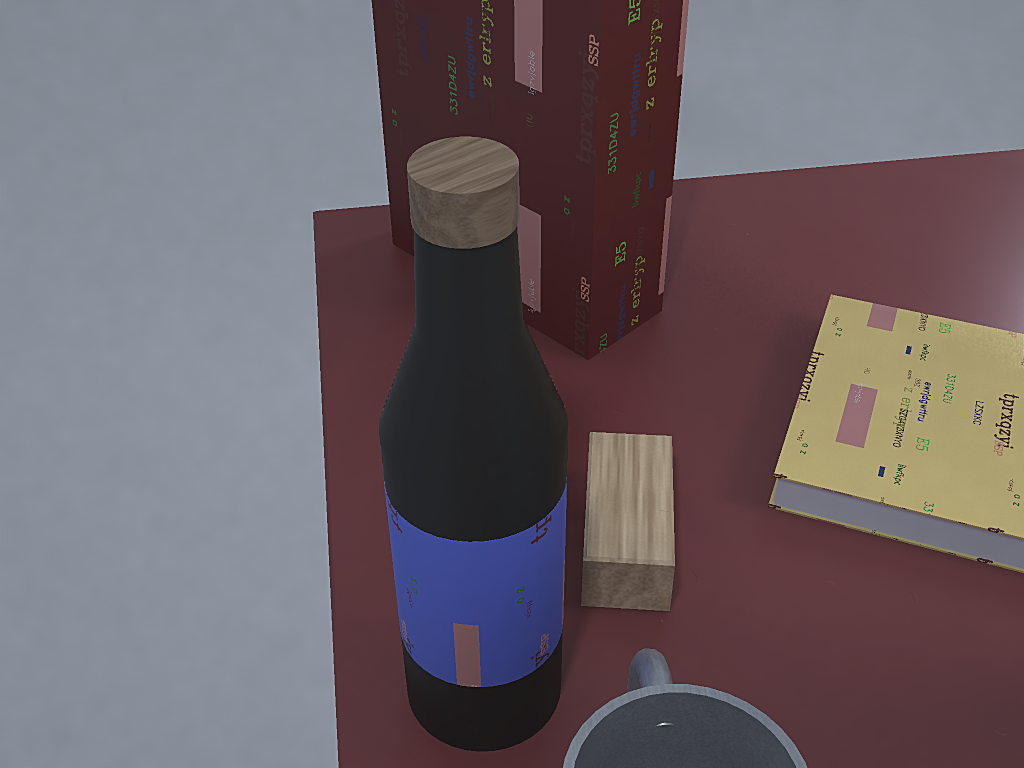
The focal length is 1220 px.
Please report the distance between the lens and the bottle @ (475,464). A rough figure will do. Tell me briefly.
Depth: 36 centimeters.
Pick the farther one: the spot at (254,91) or the spot at (583,53). Tell me briefly.
I'd go with the spot at (254,91).
what is distance of the block @ (629,522) to the camera
A rough figure will do. Tell me briefly.
50 centimeters from the camera.
Between the spot at (450,259) and the spot at (534,40), what's closest to the camera? Tell me briefly.
Pretty sure it's the spot at (450,259).
Which is the far one, the spot at (8,545) or the spot at (888,694)? Tell me briefly.
It would be the spot at (8,545).
i need the depth for the spot at (965,626)
A rough figure will do. Tell me briefly.
49 centimeters.
